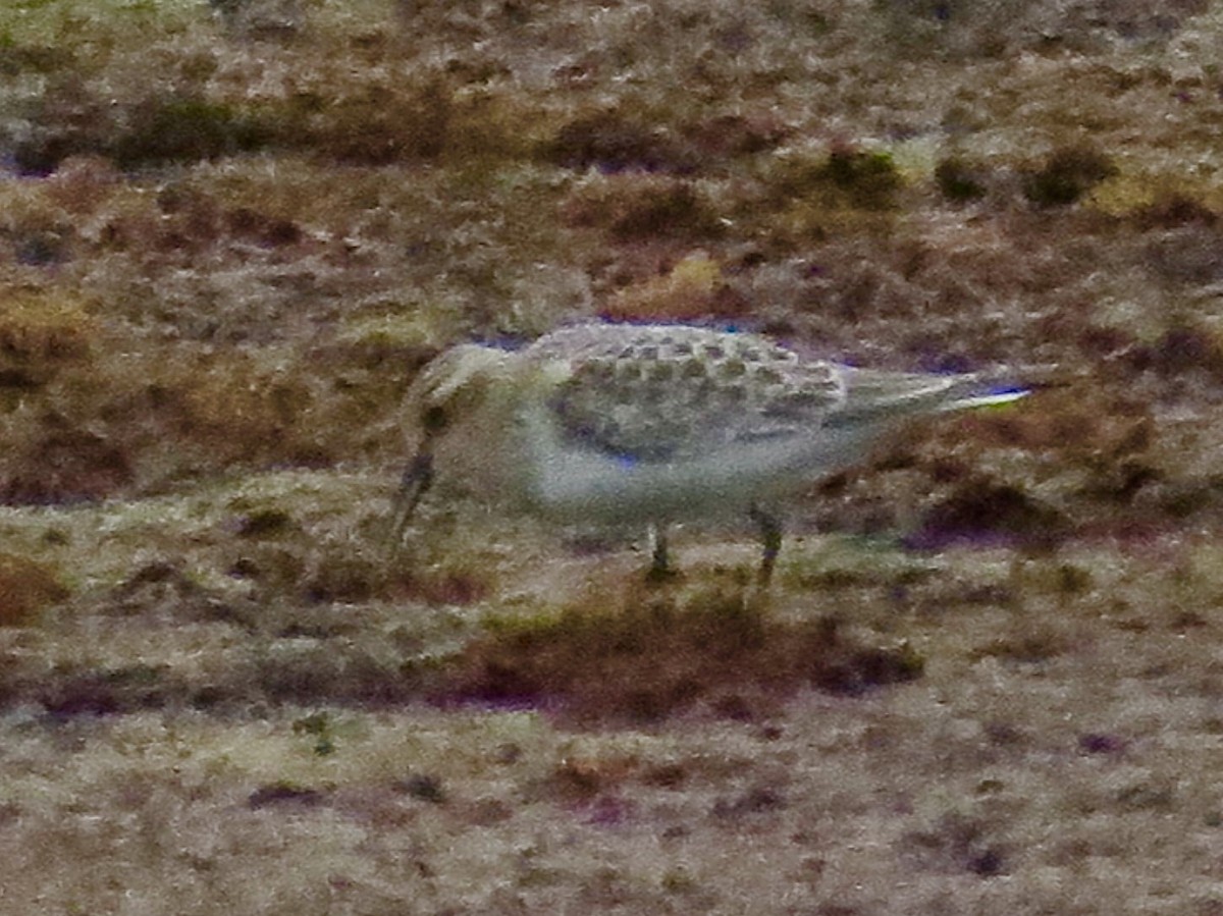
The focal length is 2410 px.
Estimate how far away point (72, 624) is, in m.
0.60
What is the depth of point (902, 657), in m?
0.60
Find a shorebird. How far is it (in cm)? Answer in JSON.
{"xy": [655, 426], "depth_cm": 58.1}
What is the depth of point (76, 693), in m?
0.60
